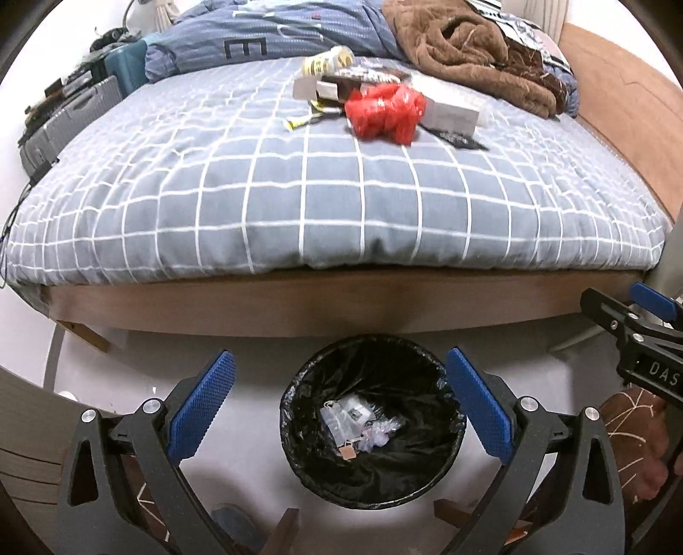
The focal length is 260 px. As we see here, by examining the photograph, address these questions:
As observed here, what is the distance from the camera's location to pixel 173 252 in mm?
211

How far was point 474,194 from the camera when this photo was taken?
213 millimetres

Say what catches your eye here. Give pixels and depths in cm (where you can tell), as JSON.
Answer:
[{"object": "grey case", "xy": [64, 124]}, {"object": "crumpled red plastic bag", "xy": [384, 111], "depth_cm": 21.6}, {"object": "black-lined trash bin", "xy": [436, 470], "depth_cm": 30.3}]

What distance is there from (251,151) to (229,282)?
0.140m

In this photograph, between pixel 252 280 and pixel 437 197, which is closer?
pixel 437 197

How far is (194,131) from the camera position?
0.869 feet

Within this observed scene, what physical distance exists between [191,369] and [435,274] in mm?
657

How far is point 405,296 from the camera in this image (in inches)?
12.42

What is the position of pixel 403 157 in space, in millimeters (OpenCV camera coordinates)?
(62, -118, 227)

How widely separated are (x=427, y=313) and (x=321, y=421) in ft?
1.191

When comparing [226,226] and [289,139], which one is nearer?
[226,226]

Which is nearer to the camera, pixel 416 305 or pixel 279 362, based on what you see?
pixel 416 305

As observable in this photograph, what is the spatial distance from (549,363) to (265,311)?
0.869 metres

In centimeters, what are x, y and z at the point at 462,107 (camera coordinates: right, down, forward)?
(15.3, -21.5, 24.7)

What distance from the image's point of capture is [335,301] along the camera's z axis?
1.042 feet

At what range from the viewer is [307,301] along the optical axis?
31.4 cm

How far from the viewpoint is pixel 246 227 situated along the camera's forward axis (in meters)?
0.205

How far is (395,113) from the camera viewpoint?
214mm
